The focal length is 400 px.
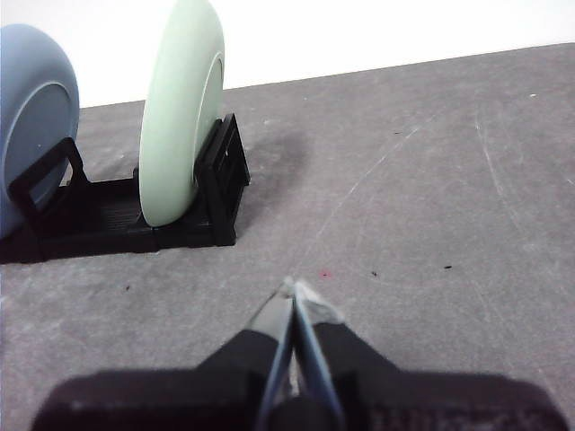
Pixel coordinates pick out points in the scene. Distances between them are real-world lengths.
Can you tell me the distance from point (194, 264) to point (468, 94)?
0.45 m

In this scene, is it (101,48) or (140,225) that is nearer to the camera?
(140,225)

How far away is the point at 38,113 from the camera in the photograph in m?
0.35

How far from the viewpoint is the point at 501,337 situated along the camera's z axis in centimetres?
24.5

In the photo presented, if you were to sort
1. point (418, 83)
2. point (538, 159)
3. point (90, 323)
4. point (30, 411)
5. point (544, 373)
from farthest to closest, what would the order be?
point (418, 83), point (538, 159), point (90, 323), point (30, 411), point (544, 373)

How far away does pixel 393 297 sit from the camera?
0.28 m

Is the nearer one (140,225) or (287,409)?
(287,409)

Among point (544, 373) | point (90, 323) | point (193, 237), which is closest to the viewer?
point (544, 373)

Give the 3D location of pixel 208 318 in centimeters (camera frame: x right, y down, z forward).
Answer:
(-6.1, 7.5, 29.1)

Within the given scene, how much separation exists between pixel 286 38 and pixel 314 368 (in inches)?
28.19

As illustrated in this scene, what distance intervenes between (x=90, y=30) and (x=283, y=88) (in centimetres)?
35.8

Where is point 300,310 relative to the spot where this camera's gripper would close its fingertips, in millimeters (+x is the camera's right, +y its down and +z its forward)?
(2, -1, -27)

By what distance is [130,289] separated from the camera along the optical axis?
12.95 inches

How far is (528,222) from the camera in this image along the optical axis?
327 millimetres

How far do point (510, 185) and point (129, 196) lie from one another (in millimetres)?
390

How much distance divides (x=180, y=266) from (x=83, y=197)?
0.18 m

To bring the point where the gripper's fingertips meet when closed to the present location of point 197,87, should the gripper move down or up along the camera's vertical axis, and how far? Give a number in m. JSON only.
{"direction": "up", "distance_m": 0.115}

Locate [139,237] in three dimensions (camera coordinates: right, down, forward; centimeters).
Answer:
(-13.8, 2.1, 36.2)

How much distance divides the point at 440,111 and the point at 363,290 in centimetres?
33.9

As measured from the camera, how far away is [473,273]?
29.0cm

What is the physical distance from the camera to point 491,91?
567 millimetres

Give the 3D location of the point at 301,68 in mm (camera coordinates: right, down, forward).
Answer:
(12, -267, 743)

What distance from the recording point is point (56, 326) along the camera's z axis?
0.30 metres

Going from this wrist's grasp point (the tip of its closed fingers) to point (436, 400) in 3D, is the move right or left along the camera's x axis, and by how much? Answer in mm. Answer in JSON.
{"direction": "right", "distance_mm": 19}

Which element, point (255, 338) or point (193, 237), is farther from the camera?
point (193, 237)

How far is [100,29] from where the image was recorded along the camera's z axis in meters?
0.72

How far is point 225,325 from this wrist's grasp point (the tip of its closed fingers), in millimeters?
165
